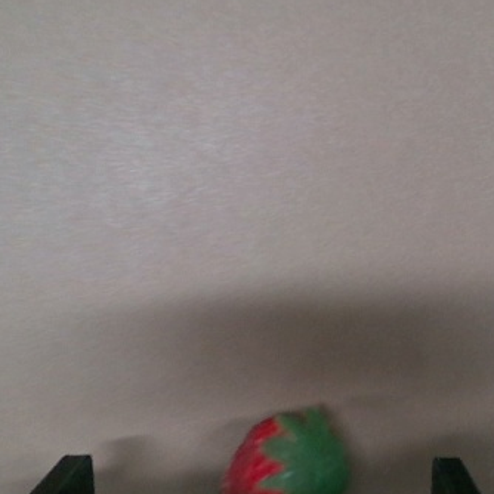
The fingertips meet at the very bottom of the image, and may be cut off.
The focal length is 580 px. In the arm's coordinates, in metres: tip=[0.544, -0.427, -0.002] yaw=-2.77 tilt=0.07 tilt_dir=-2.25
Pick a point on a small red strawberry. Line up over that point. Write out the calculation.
Small red strawberry: at (287, 472)
Spot straight below the gripper: (264, 470)
Offset right in the picture ≈ 0.006 m
Offset up in the picture ≈ 0.005 m
Picture right, in the arm's axes = (cos(yaw), sin(yaw)) = (cos(-2.77), sin(-2.77)) = (-0.932, -0.363)
Picture up, in the arm's axes = (-sin(yaw), cos(yaw)) = (0.363, -0.932)
Move = offset right · picture right + offset up · picture up = 0.006 · (-0.932, -0.363) + 0.005 · (0.363, -0.932) = (-0.004, -0.007) m
New position = tip + move = (0.544, -0.427) + (-0.004, -0.007) = (0.540, -0.434) m
Length of the move = √((-0.004)² + (-0.007)²) = 0.008 m
Lined up before moving (within 0.02 m)? 0.008 < 0.02, so yes
